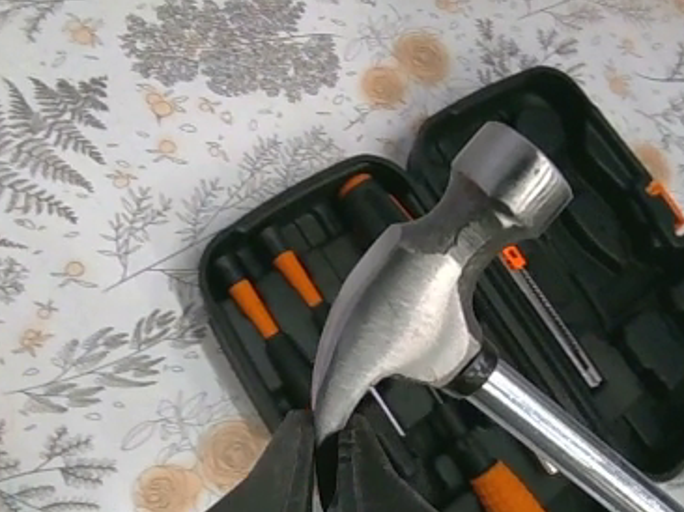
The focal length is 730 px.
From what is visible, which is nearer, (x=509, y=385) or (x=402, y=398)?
(x=509, y=385)

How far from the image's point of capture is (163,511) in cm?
34.3

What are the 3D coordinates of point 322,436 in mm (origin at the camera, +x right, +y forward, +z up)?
(-4, 130, -33)

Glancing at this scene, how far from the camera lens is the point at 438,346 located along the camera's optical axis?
0.126 meters

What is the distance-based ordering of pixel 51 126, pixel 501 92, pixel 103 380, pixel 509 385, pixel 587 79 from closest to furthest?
1. pixel 509 385
2. pixel 103 380
3. pixel 51 126
4. pixel 501 92
5. pixel 587 79

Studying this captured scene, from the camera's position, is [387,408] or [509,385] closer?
[509,385]

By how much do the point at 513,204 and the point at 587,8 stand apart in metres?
0.508

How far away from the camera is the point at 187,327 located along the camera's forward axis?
38.1 cm

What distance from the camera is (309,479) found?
105 millimetres

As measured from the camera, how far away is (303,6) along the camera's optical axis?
0.480 metres

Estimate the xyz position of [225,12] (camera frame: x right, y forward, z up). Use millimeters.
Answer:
(-71, 460, 147)

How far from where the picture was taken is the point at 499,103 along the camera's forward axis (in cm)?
47.7

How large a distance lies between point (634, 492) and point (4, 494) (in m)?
0.290

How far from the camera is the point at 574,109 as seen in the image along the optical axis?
48.9 centimetres

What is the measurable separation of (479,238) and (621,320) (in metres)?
0.368

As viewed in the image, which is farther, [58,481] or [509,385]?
[58,481]

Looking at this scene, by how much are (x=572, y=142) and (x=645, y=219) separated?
0.069 meters

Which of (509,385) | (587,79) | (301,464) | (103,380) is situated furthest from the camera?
(587,79)

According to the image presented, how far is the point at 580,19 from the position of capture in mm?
560

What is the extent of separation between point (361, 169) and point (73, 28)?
180 mm

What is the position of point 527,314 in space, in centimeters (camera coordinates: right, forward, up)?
(10.6, 41.4, -3.4)

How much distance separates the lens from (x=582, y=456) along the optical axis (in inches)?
5.37
